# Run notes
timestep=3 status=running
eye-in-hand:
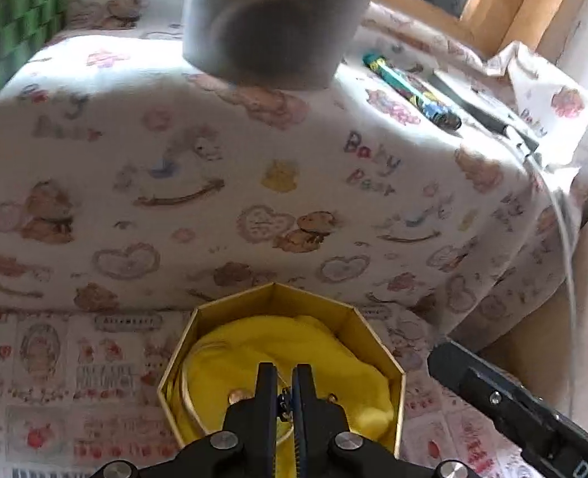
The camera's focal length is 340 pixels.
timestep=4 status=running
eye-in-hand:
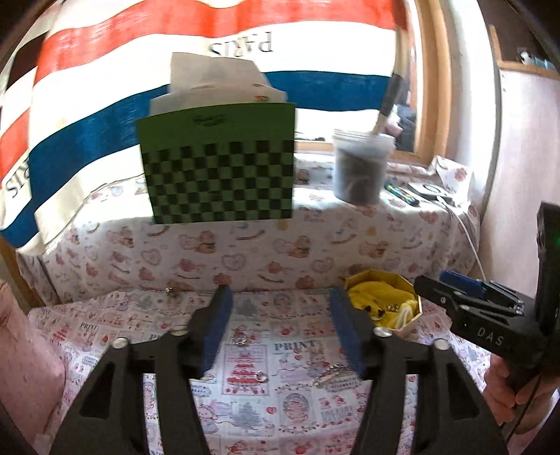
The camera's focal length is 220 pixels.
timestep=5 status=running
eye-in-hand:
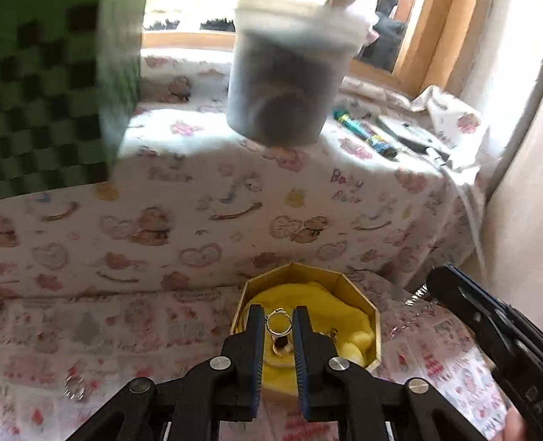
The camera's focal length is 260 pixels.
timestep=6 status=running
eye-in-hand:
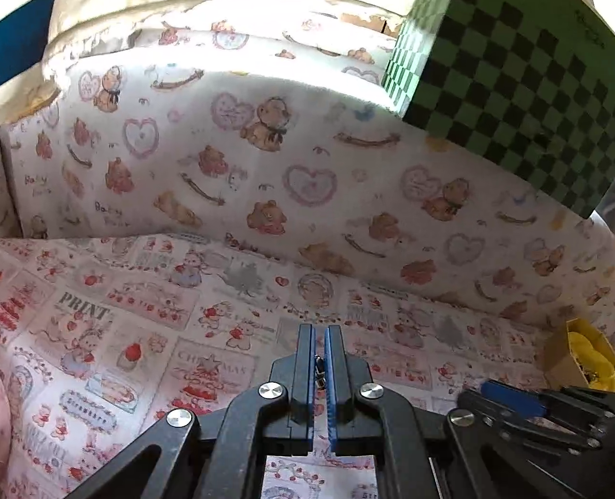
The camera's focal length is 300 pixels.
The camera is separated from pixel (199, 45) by 8.9 inches.
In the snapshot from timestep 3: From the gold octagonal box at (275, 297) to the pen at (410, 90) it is 5.8 inches.
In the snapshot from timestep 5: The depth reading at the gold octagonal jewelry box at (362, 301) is 8.6 inches.
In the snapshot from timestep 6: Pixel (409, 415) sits 2.5 inches from the camera.
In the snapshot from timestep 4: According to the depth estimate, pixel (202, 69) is 7.6 inches from the camera.
